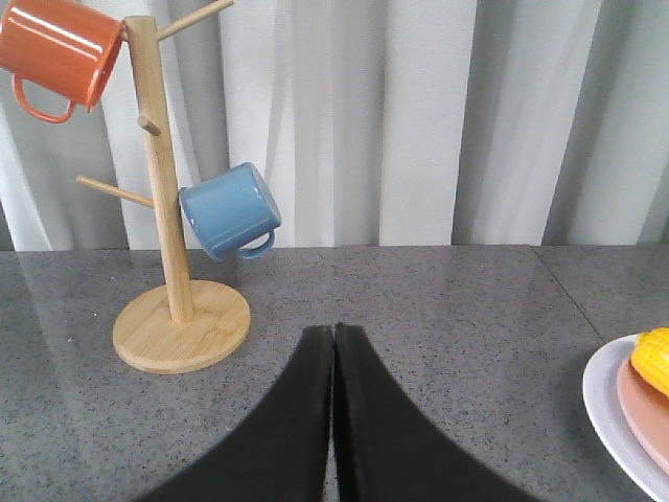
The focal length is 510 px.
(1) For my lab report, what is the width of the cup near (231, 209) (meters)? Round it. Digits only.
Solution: 0.07
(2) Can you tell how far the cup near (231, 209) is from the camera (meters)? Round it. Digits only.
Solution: 0.45
